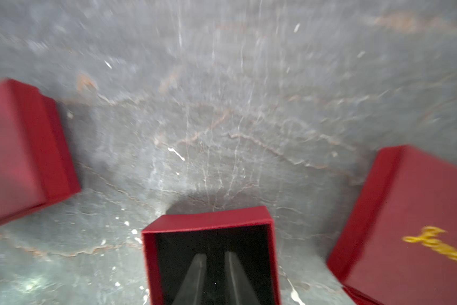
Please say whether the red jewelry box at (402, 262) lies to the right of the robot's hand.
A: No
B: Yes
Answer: B
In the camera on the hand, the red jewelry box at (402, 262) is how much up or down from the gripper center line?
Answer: Down by 0.6 cm
